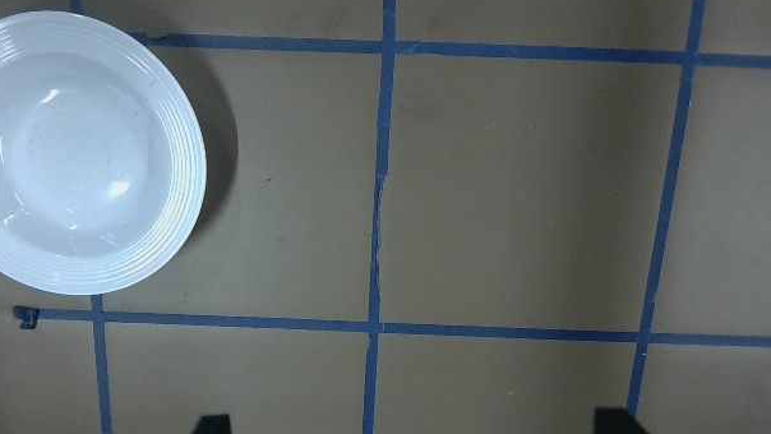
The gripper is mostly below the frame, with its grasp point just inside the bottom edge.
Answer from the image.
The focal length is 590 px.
To bring the fingertips to the white round plate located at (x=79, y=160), the gripper must move 24.9 cm to the left, 6.2 cm up and 33.9 cm forward.
